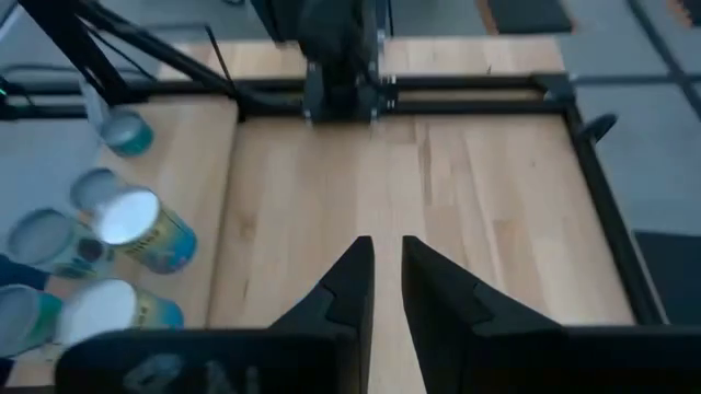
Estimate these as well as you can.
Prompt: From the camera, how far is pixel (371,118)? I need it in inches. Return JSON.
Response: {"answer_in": 22.7}

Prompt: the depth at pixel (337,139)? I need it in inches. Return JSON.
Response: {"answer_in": 22.7}

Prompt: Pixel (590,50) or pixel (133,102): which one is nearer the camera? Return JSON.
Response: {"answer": "pixel (133,102)"}

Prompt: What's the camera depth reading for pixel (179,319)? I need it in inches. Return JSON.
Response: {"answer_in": 15.5}

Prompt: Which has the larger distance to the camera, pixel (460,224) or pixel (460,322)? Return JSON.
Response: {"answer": "pixel (460,224)"}

